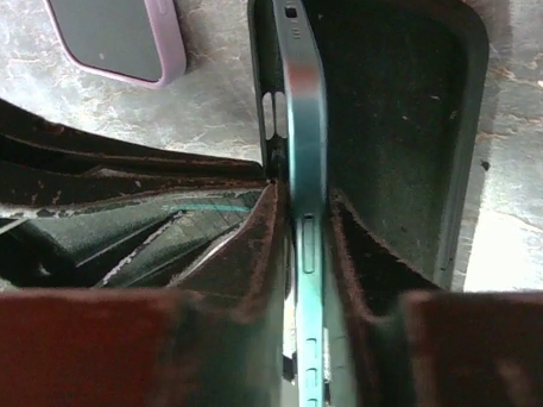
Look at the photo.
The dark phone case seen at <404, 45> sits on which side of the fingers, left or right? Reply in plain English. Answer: Right, as far as I can tell.
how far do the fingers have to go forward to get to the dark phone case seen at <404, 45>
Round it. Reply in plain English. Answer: Estimated 1 inch.
